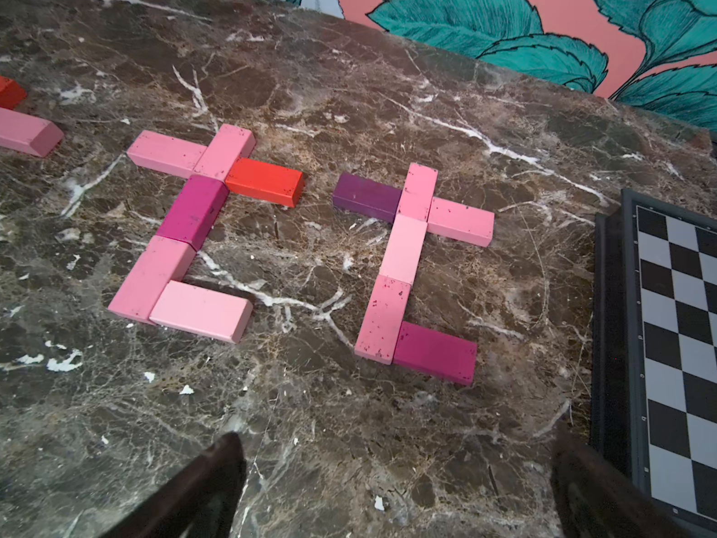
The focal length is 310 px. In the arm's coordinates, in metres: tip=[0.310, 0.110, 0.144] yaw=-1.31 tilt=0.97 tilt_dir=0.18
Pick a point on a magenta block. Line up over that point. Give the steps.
Magenta block: at (188, 223)
Spot straight below the gripper: (376, 450)
Offset right in the image ≈ -0.158 m
Offset up in the image ≈ 0.148 m
Image right, in the arm's axes = (cos(yaw), sin(yaw)) = (cos(-1.31), sin(-1.31)) = (0.258, -0.966)
Image up, in the arm's axes = (-sin(yaw), cos(yaw)) = (0.966, 0.258)
Move = offset right × image right + offset up × image up = -0.158 × (0.258, -0.966) + 0.148 × (0.966, 0.258) = (0.102, 0.191) m
Goal = tip + move = (0.310, 0.110) + (0.102, 0.191) = (0.412, 0.301) m
Length of the move = √(0.102² + 0.191²) = 0.217 m
Lined up to begin with (within 0.02 m)? 0.217 ≥ 0.02, so no
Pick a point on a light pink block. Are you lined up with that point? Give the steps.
Light pink block: at (200, 311)
Spot straight below the gripper: (376, 450)
Offset right in the image ≈ -0.131 m
Offset up in the image ≈ 0.082 m
Image right, in the arm's axes = (cos(yaw), sin(yaw)) = (cos(-1.31), sin(-1.31)) = (0.258, -0.966)
Image up, in the arm's axes = (-sin(yaw), cos(yaw)) = (0.966, 0.258)
Move = offset right × image right + offset up × image up = -0.131 × (0.258, -0.966) + 0.082 × (0.966, 0.258) = (0.045, 0.148) m
Goal = tip + move = (0.310, 0.110) + (0.045, 0.148) = (0.355, 0.258) m
Length of the move = √(0.045² + 0.148²) = 0.155 m
Lined up (within 0.02 m)? 0.155 ≥ 0.02, so no
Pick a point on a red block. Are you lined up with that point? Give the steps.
Red block: at (258, 180)
Spot straight below the gripper: (376, 450)
Offset right in the image ≈ -0.113 m
Offset up in the image ≈ 0.196 m
Image right, in the arm's axes = (cos(yaw), sin(yaw)) = (cos(-1.31), sin(-1.31)) = (0.258, -0.966)
Image up, in the arm's axes = (-sin(yaw), cos(yaw)) = (0.966, 0.258)
Move = offset right × image right + offset up × image up = -0.113 × (0.258, -0.966) + 0.196 × (0.966, 0.258) = (0.160, 0.160) m
Goal = tip + move = (0.310, 0.110) + (0.160, 0.160) = (0.470, 0.270) m
Length of the move = √(0.160² + 0.160²) = 0.226 m
Lined up (within 0.02 m)? 0.226 ≥ 0.02, so no
